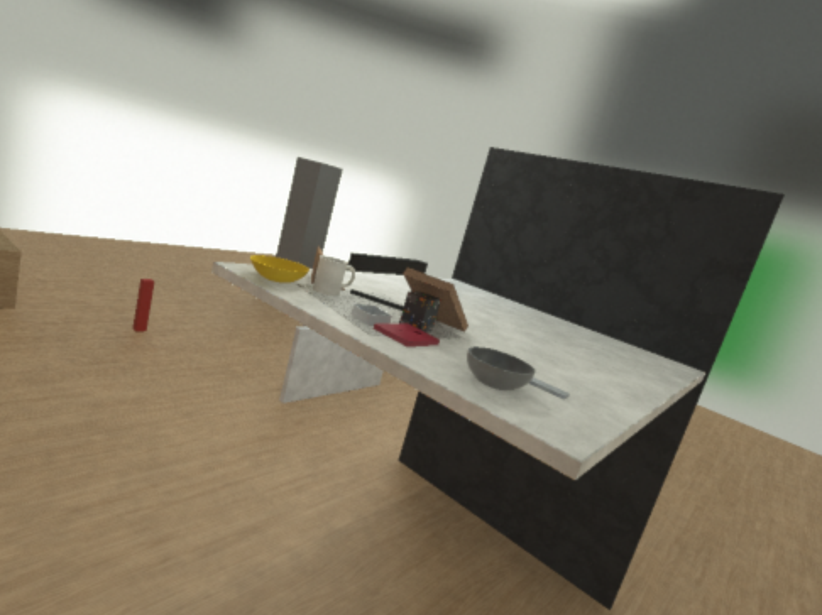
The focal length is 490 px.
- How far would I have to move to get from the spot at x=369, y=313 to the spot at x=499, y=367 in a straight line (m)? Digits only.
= 0.323
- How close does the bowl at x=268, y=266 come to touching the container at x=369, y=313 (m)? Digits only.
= 0.179
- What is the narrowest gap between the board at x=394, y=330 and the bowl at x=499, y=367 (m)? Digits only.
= 0.109
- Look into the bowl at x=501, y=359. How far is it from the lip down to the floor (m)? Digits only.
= 0.037
